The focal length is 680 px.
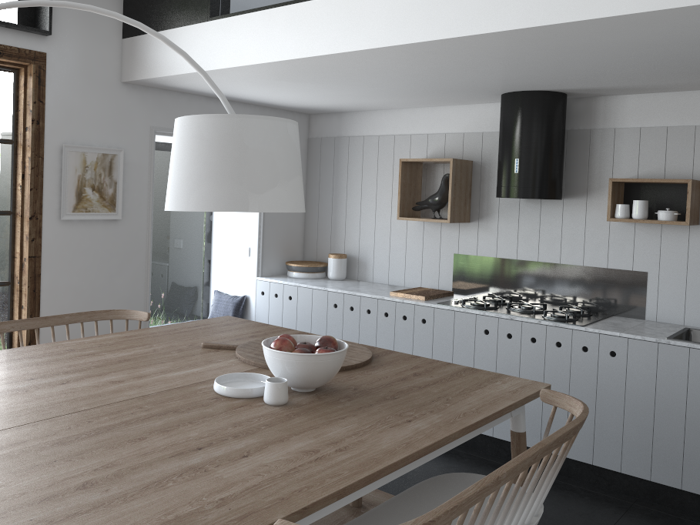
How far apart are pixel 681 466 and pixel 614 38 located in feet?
7.48

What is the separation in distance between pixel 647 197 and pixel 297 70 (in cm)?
229

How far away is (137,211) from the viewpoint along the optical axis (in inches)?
182

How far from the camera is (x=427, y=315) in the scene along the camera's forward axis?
4610mm

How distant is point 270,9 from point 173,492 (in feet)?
8.84

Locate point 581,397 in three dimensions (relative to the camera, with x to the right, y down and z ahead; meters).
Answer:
(1.33, 0.77, 4.01)

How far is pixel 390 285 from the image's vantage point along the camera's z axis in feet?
17.9

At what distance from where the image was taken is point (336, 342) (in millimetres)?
2548

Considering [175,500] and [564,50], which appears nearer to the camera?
[175,500]

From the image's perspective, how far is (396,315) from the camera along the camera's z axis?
476 cm

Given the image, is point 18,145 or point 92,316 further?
point 18,145

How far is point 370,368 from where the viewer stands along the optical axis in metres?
2.83

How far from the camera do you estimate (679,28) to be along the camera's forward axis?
263 cm

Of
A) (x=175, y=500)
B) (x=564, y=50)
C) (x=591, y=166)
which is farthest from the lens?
(x=591, y=166)

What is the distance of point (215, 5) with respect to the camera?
386 cm

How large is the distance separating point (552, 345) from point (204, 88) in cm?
279

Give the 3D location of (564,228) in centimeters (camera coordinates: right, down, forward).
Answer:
(142, -23, 459)

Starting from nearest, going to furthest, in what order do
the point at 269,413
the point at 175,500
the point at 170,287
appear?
the point at 175,500 < the point at 269,413 < the point at 170,287

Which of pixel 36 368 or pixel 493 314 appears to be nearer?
pixel 36 368

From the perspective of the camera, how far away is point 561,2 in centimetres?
260

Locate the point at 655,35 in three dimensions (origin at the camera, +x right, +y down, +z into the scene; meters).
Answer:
(1.24, -0.92, 2.77)

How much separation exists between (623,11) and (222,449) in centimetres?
204

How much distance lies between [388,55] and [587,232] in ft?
6.55
